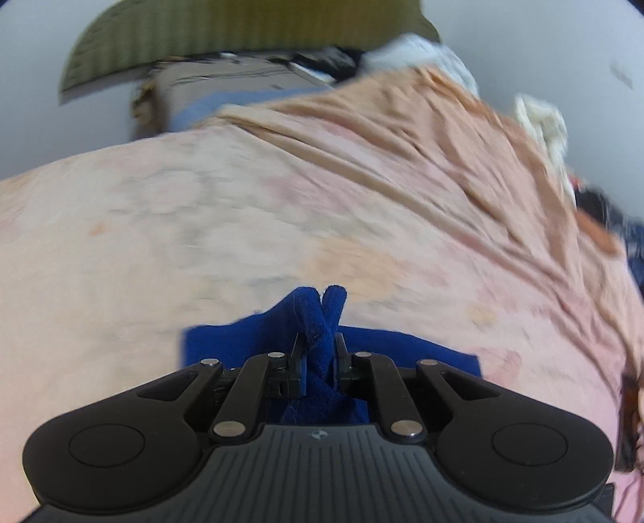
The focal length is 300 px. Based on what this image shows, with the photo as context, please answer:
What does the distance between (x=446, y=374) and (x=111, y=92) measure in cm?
133.7

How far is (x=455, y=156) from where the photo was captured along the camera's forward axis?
0.47 m

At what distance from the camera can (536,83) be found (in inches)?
48.02

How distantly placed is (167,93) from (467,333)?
0.92 meters

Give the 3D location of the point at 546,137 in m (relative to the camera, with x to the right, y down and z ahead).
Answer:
(0.556, -0.308, 0.547)

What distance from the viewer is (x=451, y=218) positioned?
0.37 metres

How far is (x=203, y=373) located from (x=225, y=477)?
42mm

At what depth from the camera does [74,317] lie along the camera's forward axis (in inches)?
8.35

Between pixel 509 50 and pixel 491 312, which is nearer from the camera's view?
pixel 491 312

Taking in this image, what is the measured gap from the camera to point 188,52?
899 mm

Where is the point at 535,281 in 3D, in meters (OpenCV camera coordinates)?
(0.287, 0.026, 0.331)

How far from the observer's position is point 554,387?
0.25m

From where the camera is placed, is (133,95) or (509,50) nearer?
(133,95)

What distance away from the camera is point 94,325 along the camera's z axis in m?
0.21

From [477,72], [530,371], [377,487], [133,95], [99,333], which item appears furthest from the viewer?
[477,72]

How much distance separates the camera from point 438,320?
285 mm

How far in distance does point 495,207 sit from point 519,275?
116 mm

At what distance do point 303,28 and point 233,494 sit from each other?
1516mm

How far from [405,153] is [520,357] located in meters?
0.34

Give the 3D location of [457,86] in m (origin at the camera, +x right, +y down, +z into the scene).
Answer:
(0.294, -0.381, 0.528)

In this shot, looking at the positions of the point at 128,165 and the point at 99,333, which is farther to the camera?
the point at 128,165

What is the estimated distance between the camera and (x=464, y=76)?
656mm

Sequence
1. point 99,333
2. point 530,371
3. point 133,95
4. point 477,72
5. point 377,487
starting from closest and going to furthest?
point 377,487
point 99,333
point 530,371
point 133,95
point 477,72
